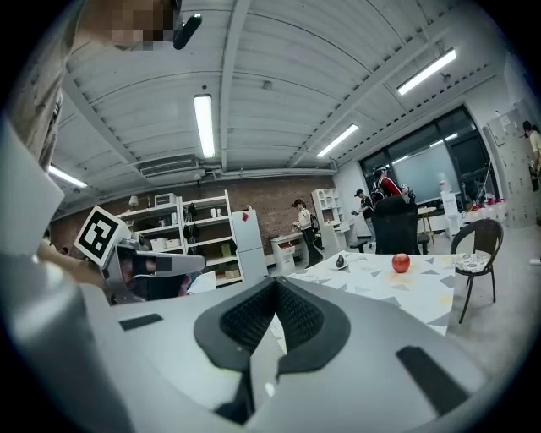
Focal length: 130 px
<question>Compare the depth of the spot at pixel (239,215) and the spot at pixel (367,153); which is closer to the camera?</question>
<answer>the spot at pixel (239,215)</answer>
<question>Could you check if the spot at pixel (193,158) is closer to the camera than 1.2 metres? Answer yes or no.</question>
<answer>no</answer>
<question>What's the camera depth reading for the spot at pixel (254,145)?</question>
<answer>2.64 metres</answer>
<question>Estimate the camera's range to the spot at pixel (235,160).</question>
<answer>3.06 metres</answer>
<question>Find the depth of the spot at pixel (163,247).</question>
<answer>2.00 metres</answer>
